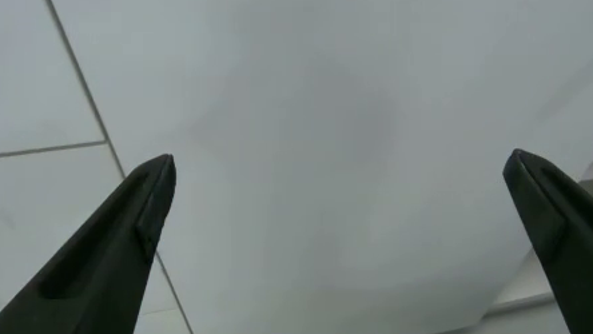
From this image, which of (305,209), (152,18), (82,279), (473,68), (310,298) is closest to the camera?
(82,279)

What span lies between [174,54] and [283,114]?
7.0 cm

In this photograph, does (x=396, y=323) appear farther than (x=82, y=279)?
Yes

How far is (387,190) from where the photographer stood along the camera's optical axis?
1.096 ft

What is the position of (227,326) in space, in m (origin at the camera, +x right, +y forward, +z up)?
(-0.071, 0.450, -0.166)

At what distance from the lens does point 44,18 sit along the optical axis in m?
0.20

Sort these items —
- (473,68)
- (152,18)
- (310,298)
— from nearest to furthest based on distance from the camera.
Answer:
(152,18)
(473,68)
(310,298)

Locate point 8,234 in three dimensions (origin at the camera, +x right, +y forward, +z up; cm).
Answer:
(-19.0, 29.7, -4.5)

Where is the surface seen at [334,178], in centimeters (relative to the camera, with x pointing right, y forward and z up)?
(2.7, 31.2, -0.9)

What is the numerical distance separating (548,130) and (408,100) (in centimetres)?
12.5

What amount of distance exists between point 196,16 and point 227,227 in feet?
0.55

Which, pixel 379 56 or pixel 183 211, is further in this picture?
pixel 183 211

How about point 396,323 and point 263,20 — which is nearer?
point 263,20

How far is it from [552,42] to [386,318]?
0.36m

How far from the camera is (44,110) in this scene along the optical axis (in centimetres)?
23.5

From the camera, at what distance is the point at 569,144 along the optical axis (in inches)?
13.34

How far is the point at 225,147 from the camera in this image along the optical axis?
10.79 inches

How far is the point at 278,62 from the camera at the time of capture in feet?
0.78

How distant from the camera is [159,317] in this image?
411mm

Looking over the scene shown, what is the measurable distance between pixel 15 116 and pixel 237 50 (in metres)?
0.12

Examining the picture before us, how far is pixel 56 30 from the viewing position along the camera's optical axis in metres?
0.21

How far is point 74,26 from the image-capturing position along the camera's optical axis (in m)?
0.21

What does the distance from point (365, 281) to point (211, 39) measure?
0.975 ft
